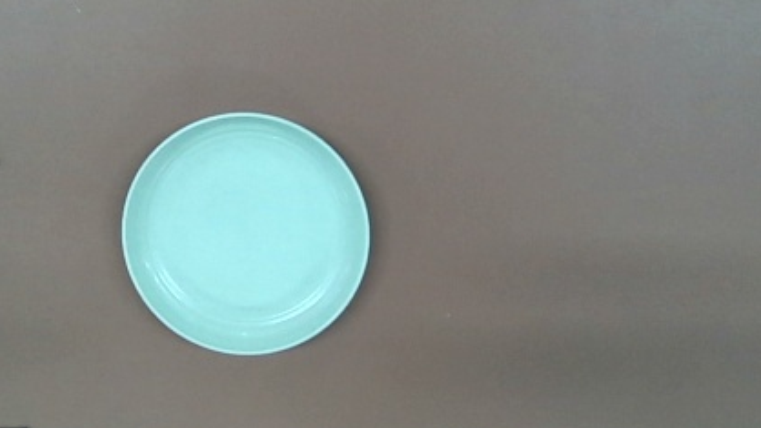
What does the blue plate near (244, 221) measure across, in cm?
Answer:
About 19.8 cm
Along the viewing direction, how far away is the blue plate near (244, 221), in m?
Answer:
About 0.584 m
